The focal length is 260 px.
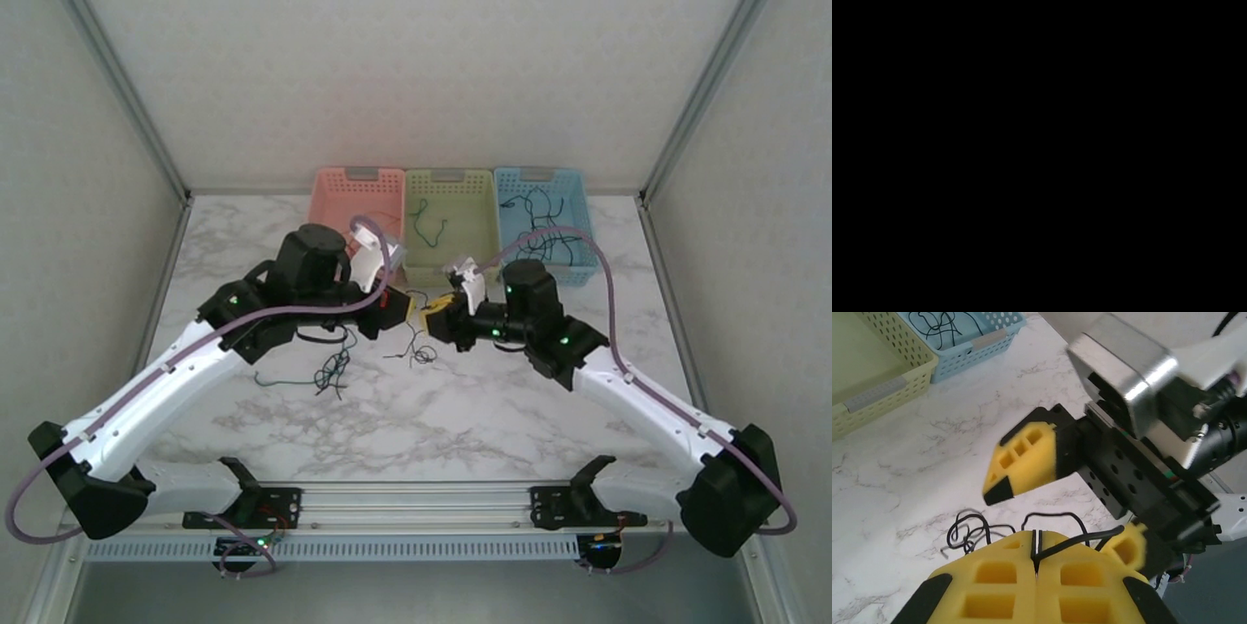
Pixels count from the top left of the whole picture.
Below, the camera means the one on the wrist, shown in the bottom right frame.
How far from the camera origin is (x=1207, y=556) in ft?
1.90

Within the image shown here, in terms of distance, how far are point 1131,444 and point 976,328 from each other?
0.51 m

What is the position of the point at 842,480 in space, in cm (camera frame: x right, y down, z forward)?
(-26.3, 1.7, 34.3)

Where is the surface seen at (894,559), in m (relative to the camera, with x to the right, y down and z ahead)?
(-0.188, 0.118, 0.336)

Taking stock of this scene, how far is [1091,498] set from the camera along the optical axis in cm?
50.5

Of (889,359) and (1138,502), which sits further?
(889,359)

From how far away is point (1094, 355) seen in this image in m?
0.11

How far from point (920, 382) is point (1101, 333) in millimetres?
367

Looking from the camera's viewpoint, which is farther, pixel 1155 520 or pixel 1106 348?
pixel 1155 520

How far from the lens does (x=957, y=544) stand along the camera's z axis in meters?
0.38

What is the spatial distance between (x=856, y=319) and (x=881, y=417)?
190 mm

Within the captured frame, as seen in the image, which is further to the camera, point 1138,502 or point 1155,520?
point 1138,502

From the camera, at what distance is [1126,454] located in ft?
0.49

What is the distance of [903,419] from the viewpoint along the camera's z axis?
409 millimetres

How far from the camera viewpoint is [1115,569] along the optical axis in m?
0.07

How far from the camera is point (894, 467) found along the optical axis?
14.88 inches

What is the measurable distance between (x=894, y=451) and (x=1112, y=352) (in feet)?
1.22

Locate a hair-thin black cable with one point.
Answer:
[1055,548]
